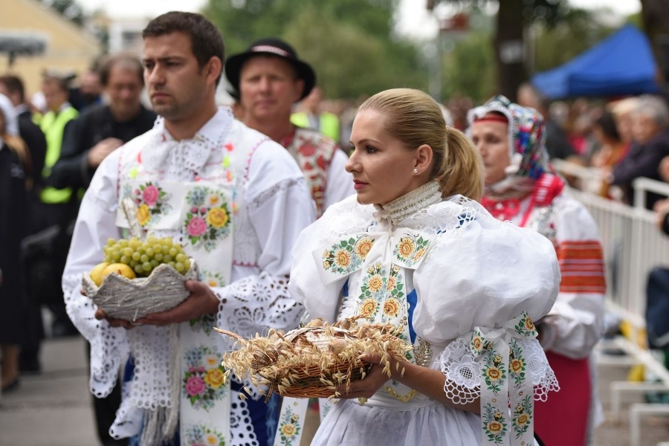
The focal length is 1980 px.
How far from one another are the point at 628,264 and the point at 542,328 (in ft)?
24.9

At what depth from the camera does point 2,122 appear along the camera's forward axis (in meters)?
16.0

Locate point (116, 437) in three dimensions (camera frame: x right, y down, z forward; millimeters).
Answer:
(-885, 870, 8043)

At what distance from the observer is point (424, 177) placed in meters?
6.20

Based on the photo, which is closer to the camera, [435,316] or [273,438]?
[435,316]

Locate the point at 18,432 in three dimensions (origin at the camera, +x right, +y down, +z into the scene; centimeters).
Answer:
(-226, 150, 1417)

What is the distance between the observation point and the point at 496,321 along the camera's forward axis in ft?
19.0

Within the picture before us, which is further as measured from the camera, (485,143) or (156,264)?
(485,143)

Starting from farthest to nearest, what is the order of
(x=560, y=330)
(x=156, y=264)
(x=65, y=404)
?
(x=65, y=404)
(x=560, y=330)
(x=156, y=264)

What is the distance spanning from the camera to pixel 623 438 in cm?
1383

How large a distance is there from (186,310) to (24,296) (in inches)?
357

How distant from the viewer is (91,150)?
38.6 feet

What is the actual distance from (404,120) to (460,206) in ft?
1.04

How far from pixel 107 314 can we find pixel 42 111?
23.6m

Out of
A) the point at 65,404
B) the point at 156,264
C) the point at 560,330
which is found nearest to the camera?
the point at 156,264

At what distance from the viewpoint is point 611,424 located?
47.8 feet

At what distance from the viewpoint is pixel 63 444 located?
13644 millimetres

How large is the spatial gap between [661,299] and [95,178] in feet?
17.1

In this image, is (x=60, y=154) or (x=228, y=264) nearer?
(x=228, y=264)

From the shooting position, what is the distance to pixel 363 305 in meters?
6.12

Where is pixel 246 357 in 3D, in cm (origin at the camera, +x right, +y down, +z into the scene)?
(-24, 37, 548)

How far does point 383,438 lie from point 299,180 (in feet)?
7.01

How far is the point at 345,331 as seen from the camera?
5.51 m
